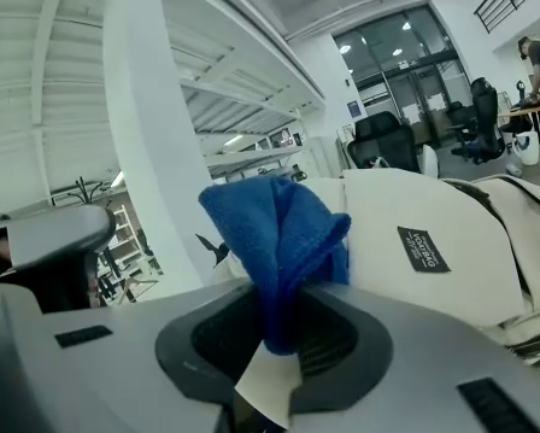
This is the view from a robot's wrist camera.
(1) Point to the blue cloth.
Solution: column 271, row 228
